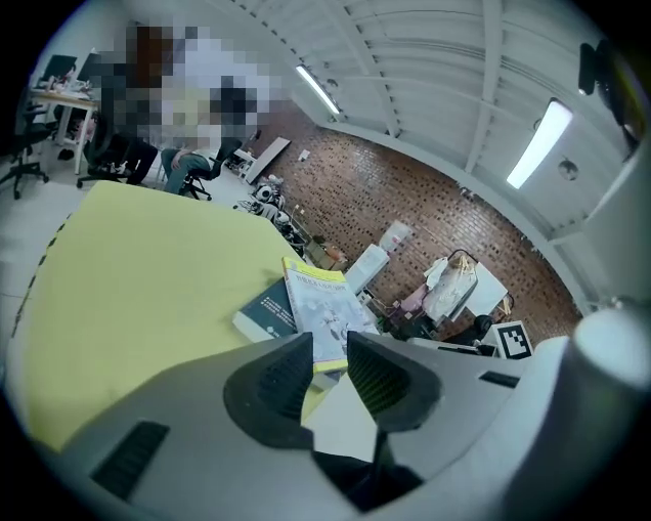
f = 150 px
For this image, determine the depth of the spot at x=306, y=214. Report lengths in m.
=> Estimated at 3.332 m.
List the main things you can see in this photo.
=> There are books on a table, black gripper fingers, seated people, office chairs, a desk, ceiling lights, a wall and assorted items along it.
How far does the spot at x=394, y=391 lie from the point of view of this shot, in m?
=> 0.062 m.
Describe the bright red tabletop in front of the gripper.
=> The tabletop is not red; it is a pale yellow-green.
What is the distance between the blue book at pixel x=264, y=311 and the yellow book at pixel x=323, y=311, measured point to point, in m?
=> My estimate is 0.117 m.
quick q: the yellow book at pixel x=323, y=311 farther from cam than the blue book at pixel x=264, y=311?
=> Yes
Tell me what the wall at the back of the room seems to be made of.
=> Brown brick
